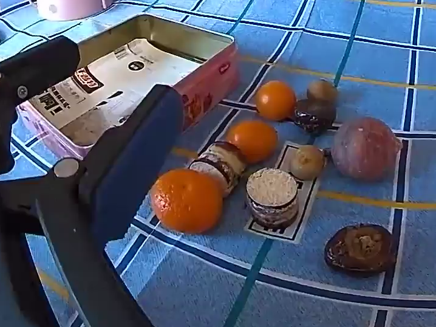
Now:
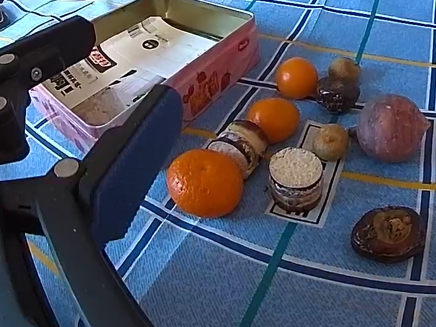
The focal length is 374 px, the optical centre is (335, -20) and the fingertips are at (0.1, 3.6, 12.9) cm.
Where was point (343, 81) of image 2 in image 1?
[320, 103]
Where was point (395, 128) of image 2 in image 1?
[367, 150]
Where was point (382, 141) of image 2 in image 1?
[355, 162]
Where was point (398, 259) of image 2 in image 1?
[369, 274]
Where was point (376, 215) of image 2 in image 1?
[348, 233]
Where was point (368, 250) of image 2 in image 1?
[340, 265]
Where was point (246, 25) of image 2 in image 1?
[227, 48]
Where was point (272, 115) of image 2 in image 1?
[251, 137]
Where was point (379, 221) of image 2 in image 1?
[350, 238]
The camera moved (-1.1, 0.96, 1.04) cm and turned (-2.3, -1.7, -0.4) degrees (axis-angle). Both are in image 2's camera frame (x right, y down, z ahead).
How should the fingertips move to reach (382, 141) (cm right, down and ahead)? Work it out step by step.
Match in image 1: (355, 162)
Lens distortion: too large to triangulate
Depth by eye ≈ 22.4 cm
Right of the camera ≈ 3.1 cm
Down from the camera ≈ 10.4 cm
Offset = (right, down, depth) − fingertips = (3.1, 10.4, 22.4) − (0.1, 3.6, 12.9) = (3.0, 6.8, 9.5) cm
Between the fingers? no
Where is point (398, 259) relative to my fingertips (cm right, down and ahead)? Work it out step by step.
Match in image 1: (369, 274)
Lens distortion: too large to triangulate
Depth by eye ≈ 15.9 cm
Right of the camera ≈ 3.4 cm
Down from the camera ≈ 15.2 cm
Offset = (right, down, depth) − fingertips = (3.4, 15.2, 15.9) − (0.1, 3.6, 12.9) = (3.3, 11.6, 3.0) cm
Between the fingers? no
